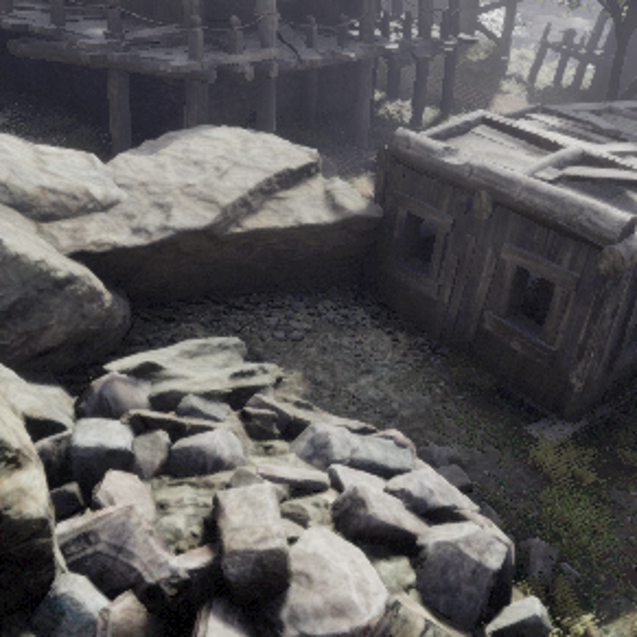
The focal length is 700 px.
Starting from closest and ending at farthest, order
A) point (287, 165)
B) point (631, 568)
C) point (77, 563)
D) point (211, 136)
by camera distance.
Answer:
point (77, 563), point (631, 568), point (287, 165), point (211, 136)

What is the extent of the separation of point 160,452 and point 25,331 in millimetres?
2542

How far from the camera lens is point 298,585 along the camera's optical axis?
5.59m

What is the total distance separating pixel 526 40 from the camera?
62.3 meters

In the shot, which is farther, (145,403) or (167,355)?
(167,355)

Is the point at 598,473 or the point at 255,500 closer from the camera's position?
the point at 255,500

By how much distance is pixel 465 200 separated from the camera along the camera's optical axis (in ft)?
34.5

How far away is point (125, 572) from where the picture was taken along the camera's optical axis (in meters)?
5.48

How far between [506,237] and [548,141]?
2.63 metres

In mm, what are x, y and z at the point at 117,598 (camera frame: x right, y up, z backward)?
(-1448, -2059, -5246)

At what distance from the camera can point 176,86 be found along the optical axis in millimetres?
17545

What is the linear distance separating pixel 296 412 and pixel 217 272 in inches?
135

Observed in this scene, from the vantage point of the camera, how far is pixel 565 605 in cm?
700

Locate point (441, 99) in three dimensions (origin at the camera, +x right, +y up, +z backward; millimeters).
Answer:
(5034, 8777, -28214)

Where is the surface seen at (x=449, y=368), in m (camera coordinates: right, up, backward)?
(2.12, -0.81, -10.95)

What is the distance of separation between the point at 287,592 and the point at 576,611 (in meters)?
3.29

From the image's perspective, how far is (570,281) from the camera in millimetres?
9321

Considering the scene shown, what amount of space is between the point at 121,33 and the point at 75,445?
1093cm

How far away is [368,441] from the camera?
26.1 ft

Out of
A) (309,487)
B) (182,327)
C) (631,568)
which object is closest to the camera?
(309,487)

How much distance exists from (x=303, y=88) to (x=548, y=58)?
4800 cm

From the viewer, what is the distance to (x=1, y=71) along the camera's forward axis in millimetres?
20422

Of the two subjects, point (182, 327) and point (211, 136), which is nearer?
point (182, 327)
